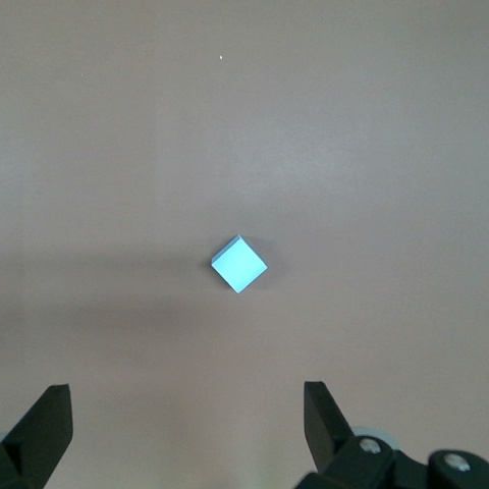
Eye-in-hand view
The lateral correction needed for the blue block located at x=237, y=264 is to the right.
Looking down the gripper's axis, the fingertips are behind the blue block located at x=237, y=264 by 16.8 inches.
